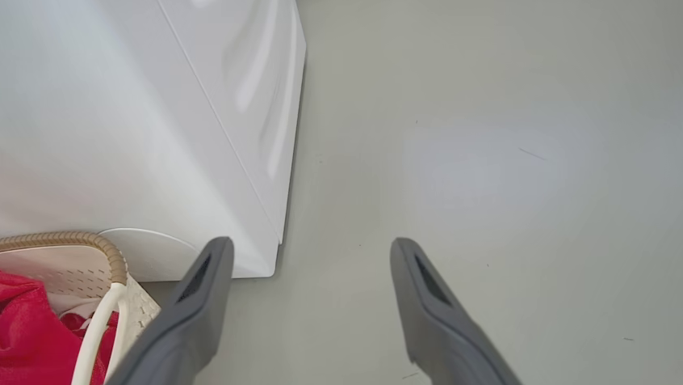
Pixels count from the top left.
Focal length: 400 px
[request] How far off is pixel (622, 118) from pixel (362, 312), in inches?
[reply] About 14.8 in.
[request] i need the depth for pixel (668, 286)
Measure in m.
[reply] About 0.377 m.
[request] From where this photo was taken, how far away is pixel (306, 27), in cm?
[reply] About 73.0 cm.
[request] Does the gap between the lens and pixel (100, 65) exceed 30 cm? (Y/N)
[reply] N.
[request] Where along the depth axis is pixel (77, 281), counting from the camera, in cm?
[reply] About 37.2 cm.
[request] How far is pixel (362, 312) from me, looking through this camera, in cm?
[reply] About 40.3 cm.
